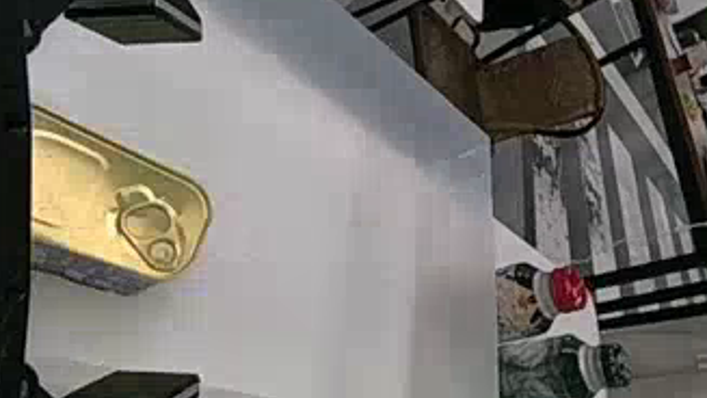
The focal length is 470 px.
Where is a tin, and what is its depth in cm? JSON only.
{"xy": [119, 208], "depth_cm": 21.4}
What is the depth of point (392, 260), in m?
0.420
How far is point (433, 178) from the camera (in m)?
0.470
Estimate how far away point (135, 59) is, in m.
0.300
